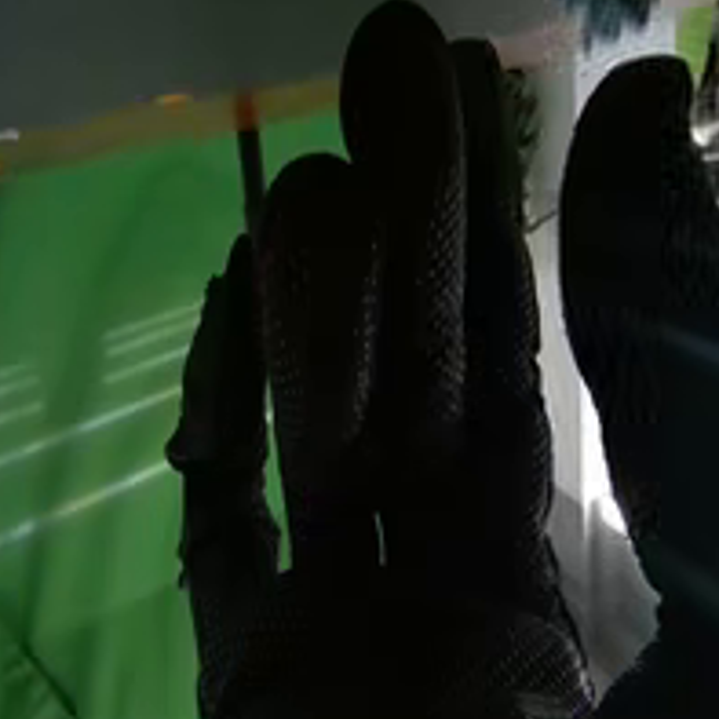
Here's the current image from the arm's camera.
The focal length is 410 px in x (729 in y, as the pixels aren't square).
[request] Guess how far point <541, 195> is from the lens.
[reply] 272.3 cm.
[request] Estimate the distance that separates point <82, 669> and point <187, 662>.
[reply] 28.3 cm.
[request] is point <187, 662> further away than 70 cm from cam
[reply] Yes.
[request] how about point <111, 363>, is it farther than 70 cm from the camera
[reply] Yes.
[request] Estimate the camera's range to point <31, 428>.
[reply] 110.3 cm.
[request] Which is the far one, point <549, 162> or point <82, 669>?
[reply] Point <549, 162>.
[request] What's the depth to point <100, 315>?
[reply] 115.4 cm.
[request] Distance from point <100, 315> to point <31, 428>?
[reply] 23.2 cm.
